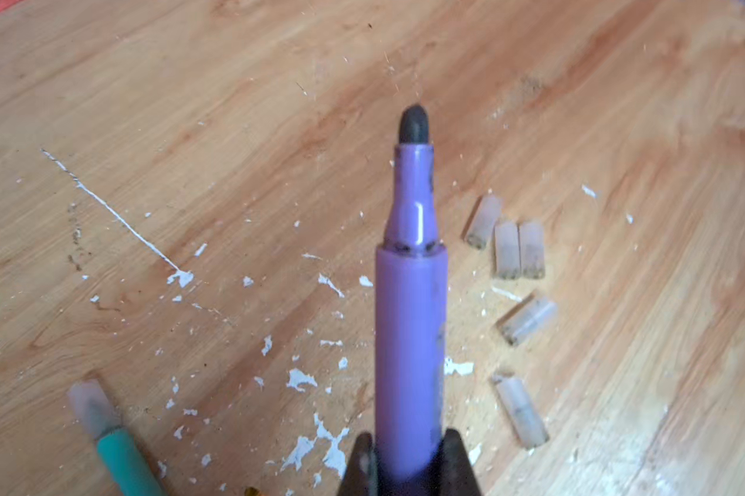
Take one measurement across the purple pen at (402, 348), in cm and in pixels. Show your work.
Actual size ~ 1.4 cm
Edges: (376, 348), (443, 348)
Size in the image = 443 - 376 = 67 px
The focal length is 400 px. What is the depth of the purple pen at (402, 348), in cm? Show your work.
Depth = focal length * actual size / size in the image = 400 * 1.4 / 67 = 8.4 cm
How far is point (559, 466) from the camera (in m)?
0.222
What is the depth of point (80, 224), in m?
0.289
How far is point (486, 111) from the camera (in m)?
0.335
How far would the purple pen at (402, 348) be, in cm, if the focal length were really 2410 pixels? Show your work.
Depth = focal length * actual size / size in the image = 2410 * 1.4 / 67 = 50.4 cm
